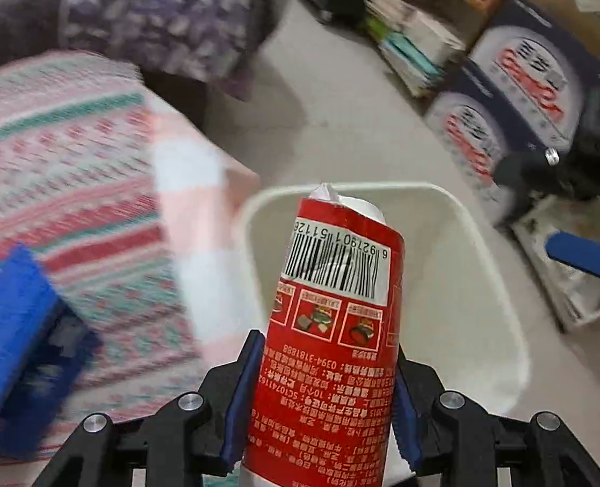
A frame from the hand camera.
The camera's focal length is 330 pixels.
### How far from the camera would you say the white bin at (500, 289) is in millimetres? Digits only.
268

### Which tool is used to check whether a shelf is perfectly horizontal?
A spirit level

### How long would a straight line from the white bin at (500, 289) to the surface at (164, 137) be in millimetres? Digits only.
335

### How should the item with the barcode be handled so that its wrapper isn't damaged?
Hold it gently but securely, without squeezing or twisting it hard.

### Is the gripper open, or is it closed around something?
It is closed around a red-wrapped item.

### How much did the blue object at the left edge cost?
Can't tell from the photo

